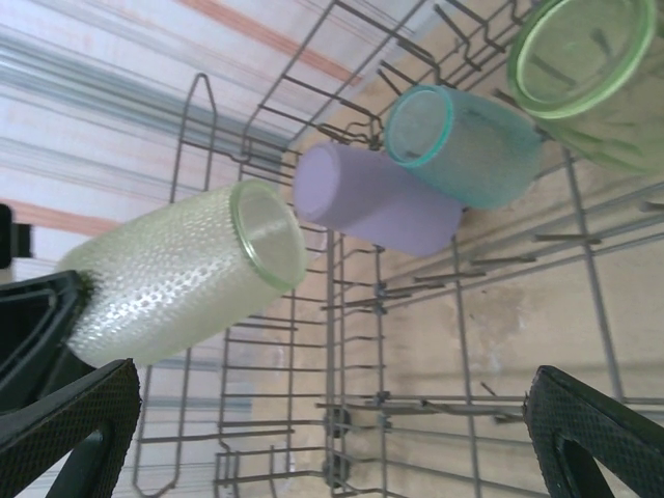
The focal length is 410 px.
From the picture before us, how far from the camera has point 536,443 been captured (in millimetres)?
89

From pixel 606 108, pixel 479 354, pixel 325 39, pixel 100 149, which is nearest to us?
pixel 606 108

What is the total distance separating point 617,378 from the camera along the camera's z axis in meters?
0.23

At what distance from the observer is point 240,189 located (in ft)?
0.60

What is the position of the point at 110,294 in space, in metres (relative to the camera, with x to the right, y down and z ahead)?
(-0.102, 0.022, 0.190)

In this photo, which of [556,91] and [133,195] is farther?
[133,195]

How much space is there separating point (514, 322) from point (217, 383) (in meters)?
0.63

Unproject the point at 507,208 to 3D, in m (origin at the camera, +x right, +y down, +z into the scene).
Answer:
(0.157, -0.034, 0.358)

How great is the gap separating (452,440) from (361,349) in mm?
164

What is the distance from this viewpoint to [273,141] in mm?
898

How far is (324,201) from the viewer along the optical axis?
0.956 feet

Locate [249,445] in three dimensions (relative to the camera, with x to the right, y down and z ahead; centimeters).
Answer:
(-14.6, 36.2, 74.0)

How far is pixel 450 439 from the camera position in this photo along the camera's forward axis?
1.194 ft

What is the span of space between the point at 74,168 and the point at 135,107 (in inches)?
6.41

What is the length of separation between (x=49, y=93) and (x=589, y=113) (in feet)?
2.78

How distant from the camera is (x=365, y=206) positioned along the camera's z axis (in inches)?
11.79

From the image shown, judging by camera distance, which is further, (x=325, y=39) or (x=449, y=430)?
(x=325, y=39)

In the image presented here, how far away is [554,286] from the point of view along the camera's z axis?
12.15 inches

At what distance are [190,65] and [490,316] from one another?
632mm

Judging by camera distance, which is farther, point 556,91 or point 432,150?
point 432,150

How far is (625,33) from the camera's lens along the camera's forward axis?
17.0 cm

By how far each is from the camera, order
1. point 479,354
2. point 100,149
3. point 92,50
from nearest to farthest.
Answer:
point 479,354 < point 92,50 < point 100,149

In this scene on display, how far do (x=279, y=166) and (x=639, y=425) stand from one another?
34.81 inches
